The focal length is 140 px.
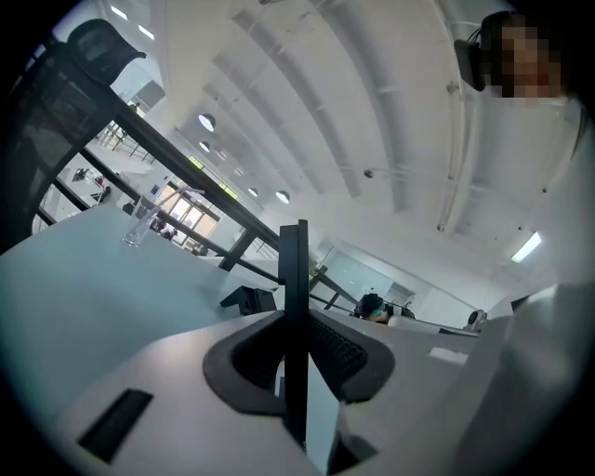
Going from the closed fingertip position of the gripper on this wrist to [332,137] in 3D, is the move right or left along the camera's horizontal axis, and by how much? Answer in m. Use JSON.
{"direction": "right", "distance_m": 0.864}

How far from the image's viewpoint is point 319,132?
2937mm

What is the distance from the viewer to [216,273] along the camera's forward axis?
0.485 m

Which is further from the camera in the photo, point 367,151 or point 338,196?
point 338,196

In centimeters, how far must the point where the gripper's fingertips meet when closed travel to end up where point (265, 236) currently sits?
62.9

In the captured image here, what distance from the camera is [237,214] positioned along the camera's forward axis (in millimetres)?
590

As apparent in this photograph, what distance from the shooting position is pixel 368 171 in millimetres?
2093

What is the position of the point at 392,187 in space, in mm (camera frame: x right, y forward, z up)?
(2111, 2618, 1111)

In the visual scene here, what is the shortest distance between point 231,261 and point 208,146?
259.53 inches

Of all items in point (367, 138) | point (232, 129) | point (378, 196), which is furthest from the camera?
point (232, 129)

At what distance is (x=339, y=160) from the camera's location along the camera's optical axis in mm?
3335

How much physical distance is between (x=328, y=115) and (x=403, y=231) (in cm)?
324.7

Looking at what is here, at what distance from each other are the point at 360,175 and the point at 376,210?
113.3cm

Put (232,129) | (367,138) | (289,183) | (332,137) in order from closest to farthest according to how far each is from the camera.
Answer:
(367,138) < (332,137) < (232,129) < (289,183)

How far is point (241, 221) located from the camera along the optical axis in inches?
24.31

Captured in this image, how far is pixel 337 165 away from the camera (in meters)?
3.386

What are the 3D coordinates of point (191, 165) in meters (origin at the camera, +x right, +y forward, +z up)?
(-0.397, 0.423, 0.274)

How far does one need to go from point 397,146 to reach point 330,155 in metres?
1.790

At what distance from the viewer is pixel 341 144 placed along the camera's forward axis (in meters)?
2.943

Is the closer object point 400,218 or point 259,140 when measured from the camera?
point 400,218

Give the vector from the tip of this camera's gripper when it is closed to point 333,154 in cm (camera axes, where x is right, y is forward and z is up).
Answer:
(92.7, 308.6, 217.5)

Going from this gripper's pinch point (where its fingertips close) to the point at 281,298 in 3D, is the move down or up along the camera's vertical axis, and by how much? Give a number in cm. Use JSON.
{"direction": "down", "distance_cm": 19.1}

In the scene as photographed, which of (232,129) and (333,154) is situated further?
(232,129)

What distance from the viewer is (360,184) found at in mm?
3576

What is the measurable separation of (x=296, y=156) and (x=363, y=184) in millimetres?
2241

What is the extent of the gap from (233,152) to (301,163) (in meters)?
3.054

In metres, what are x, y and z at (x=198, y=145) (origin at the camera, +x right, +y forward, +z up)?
(-4.288, 4.707, 4.050)
